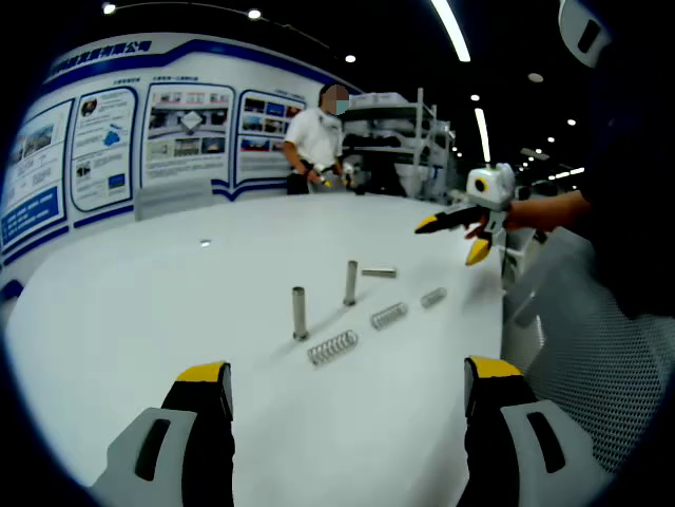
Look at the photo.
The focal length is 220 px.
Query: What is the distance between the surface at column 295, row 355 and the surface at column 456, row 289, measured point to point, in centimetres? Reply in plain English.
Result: Looks like 27.7 cm.
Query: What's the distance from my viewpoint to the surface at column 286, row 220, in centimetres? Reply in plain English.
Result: Estimated at 70.0 cm.
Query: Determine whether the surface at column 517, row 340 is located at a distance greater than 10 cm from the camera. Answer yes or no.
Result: yes
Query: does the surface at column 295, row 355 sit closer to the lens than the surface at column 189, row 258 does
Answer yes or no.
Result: yes
